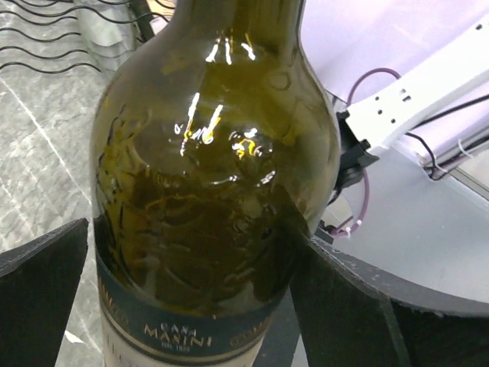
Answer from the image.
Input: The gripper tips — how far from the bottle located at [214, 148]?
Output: 7.8 centimeters.
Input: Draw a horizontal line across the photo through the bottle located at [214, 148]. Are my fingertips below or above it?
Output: Below.
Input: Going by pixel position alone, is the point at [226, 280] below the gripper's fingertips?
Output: Yes.
